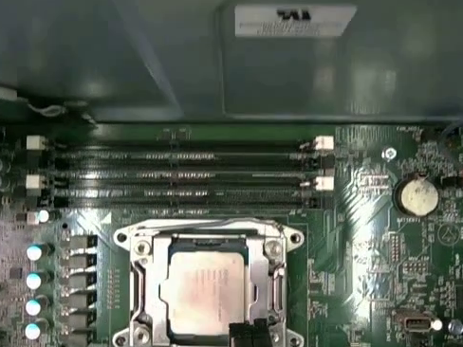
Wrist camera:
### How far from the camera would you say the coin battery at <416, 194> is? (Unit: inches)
7.9

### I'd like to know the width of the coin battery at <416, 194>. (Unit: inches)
0.9

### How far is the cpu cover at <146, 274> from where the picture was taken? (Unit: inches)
7.8

